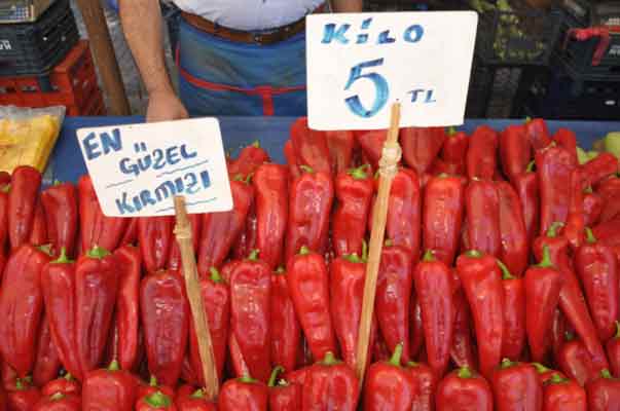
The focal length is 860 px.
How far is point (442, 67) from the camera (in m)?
1.005
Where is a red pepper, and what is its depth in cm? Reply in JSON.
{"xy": [252, 314], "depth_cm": 110.2}
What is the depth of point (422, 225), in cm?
118.6
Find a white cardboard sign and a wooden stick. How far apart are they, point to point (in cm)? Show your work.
White cardboard sign: at (389, 69), depth ≈ 99.8 cm
Wooden stick: at (378, 236), depth ≈ 99.3 cm
Difference across the image ≈ 19.4 cm
Depth difference = 99.8 - 99.3 = 0.5 cm
Distance = √(difference across the image² + depth difference²) = √(19.4² + 0.5²) = 19.4 cm
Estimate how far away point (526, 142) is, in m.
1.308
